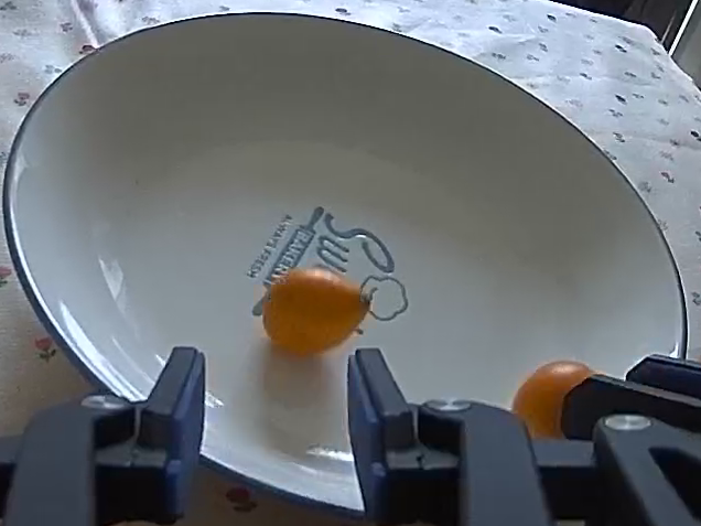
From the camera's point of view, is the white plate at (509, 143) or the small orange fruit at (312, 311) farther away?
The white plate is the more distant one.

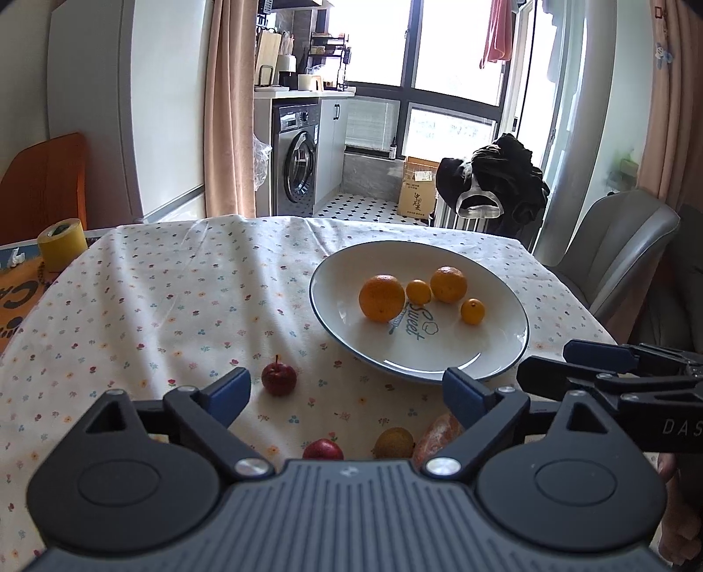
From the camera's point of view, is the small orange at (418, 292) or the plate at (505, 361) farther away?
The small orange is the more distant one.

